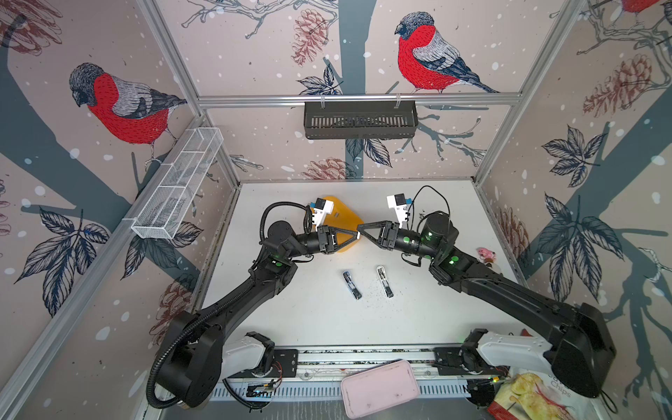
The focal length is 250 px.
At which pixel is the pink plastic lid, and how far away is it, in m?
(366, 393), 0.681 m
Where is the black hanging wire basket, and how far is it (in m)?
(338, 120), 1.081 m
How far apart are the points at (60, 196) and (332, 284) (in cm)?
73.1
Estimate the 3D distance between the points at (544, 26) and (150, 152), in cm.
126.2
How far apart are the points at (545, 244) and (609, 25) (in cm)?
61.3
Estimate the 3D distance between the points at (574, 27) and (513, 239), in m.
0.714
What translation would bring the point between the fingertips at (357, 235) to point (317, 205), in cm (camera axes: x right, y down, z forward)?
-10.6, -7.9, 1.2
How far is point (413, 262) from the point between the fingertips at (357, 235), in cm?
15.4
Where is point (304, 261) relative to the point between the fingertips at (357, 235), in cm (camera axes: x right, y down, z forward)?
-14.0, 6.7, -0.6
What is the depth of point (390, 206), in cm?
65.7
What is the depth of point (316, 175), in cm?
126.0
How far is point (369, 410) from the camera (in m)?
0.657
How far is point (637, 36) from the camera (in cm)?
55.8
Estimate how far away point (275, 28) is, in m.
0.803
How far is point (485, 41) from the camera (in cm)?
82.8
